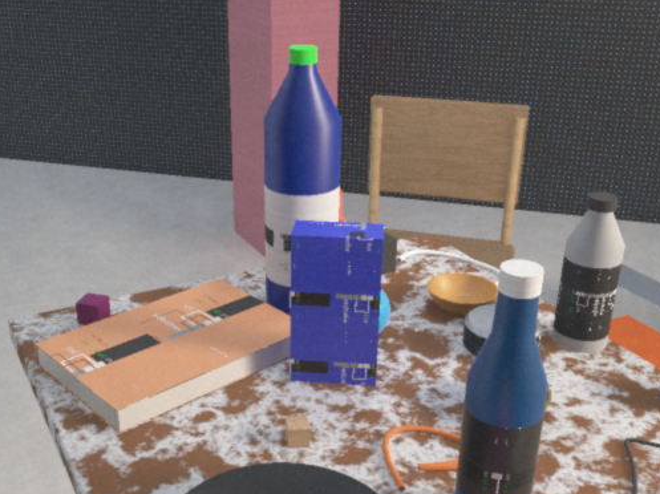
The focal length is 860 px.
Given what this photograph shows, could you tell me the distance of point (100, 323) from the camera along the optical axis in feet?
3.121

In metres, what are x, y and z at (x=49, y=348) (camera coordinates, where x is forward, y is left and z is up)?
(0.897, 0.298, -0.108)

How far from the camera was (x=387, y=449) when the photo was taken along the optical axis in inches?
30.92

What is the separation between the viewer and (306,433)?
0.788 m

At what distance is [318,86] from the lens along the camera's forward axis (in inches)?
37.48

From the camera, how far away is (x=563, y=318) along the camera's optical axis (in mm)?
969

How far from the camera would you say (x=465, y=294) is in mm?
1088

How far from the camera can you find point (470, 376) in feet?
2.128

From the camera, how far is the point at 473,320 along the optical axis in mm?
960

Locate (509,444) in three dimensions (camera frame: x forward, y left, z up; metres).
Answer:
(0.640, -0.133, -0.147)

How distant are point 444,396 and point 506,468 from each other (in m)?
0.233

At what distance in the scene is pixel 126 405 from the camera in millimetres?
802

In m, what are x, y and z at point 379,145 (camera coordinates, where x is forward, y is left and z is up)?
(2.427, -0.136, 0.283)
